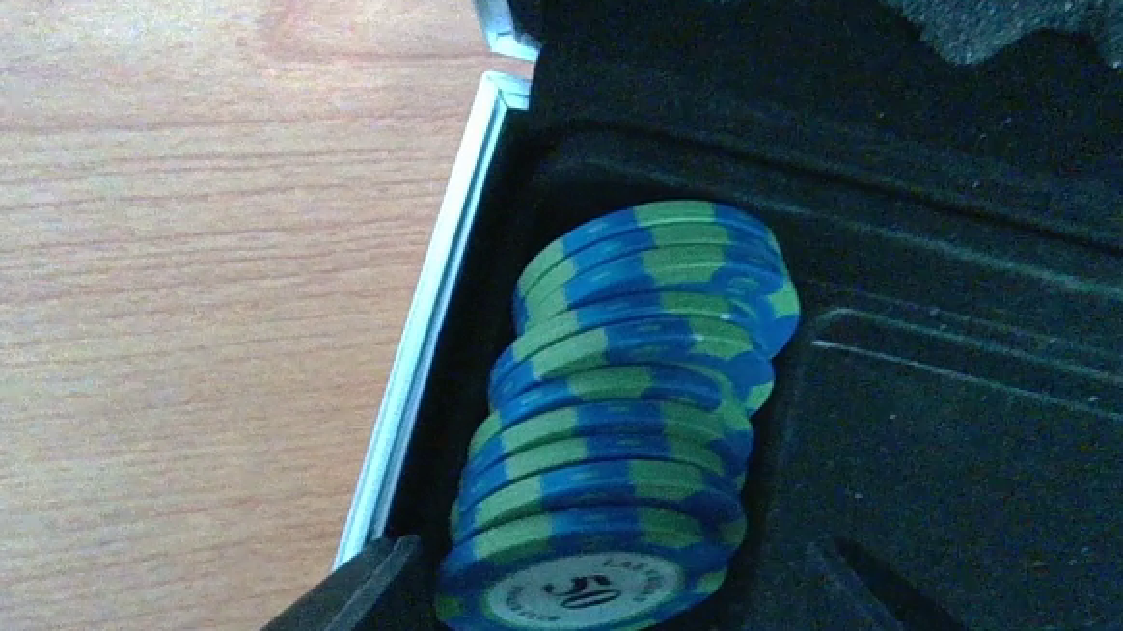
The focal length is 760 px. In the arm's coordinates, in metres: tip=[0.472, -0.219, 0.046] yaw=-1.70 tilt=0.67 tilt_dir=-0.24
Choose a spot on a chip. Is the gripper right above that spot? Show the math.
Chip: pixel (593, 572)
Where the gripper would land: (615, 585)
Error right in the picture ≈ -0.002 m
Error up in the picture ≈ 0.002 m
Picture right, in the arm's axes = (cos(yaw), sin(yaw)) = (cos(-1.70), sin(-1.70)) = (-0.129, -0.992)
Picture up, in the arm's axes = (-sin(yaw), cos(yaw)) = (0.992, -0.129)
Move = error right · picture right + error up · picture up = -0.002 · (-0.129, -0.992) + 0.002 · (0.992, -0.129) = (0.002, 0.002) m
Goal = tip + move = (0.472, -0.219) + (0.002, 0.002) = (0.474, -0.217) m
Length of the move = √(0.002² + 0.002²) = 0.003 m
Lined up (within 0.02 m)? 0.003 < 0.02, so yes
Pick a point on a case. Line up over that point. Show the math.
Case: pixel (979, 576)
Where the gripper would land: (615, 585)
Error right in the picture ≈ 0.063 m
Error up in the picture ≈ -0.002 m
Picture right, in the arm's axes = (cos(yaw), sin(yaw)) = (cos(-1.70), sin(-1.70)) = (-0.129, -0.992)
Picture up, in the arm's axes = (-sin(yaw), cos(yaw)) = (0.992, -0.129)
Move = error right · picture right + error up · picture up = 0.063 · (-0.129, -0.992) + (-0.002) · (0.992, -0.129) = (-0.010, -0.062) m
Goal = tip + move = (0.472, -0.219) + (-0.010, -0.062) = (0.462, -0.281) m
Length of the move = √((-0.010)² + (-0.062)²) = 0.063 m
Lined up before moving (within 0.02 m)? 0.063 ≥ 0.02, so no
